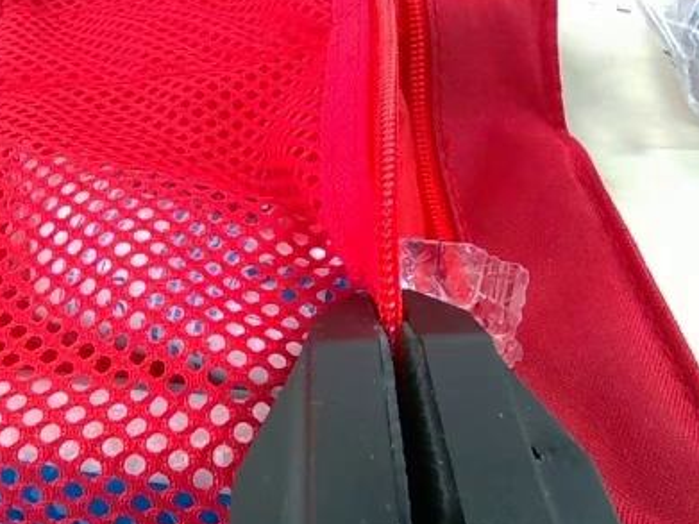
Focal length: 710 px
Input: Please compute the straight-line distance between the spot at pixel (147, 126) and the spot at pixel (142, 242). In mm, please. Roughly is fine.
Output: 30 millimetres
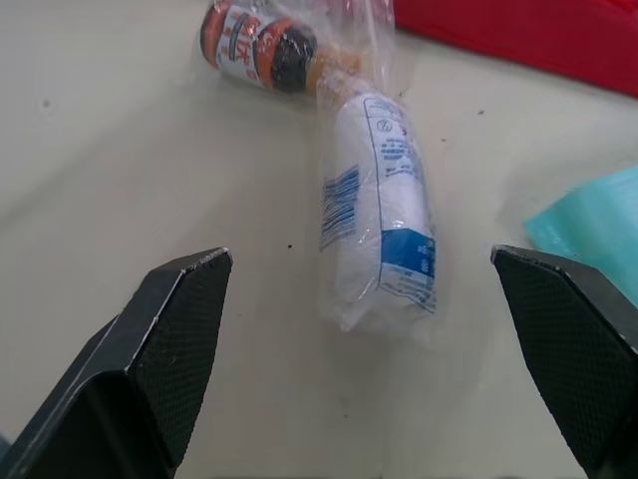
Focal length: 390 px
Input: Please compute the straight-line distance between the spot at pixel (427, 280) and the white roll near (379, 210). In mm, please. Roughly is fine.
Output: 28 millimetres
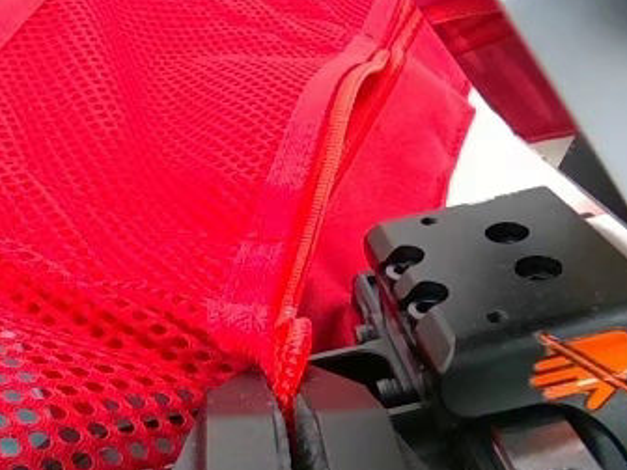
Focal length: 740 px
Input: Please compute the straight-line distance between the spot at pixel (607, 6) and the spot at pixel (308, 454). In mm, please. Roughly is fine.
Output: 50 millimetres
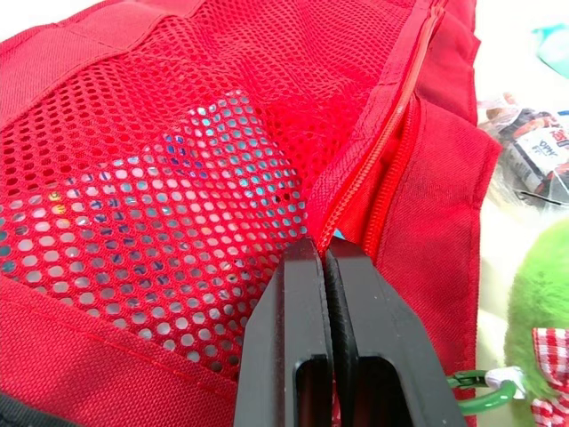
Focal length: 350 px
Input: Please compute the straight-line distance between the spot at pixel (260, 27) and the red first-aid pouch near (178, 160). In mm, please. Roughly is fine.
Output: 88 millimetres
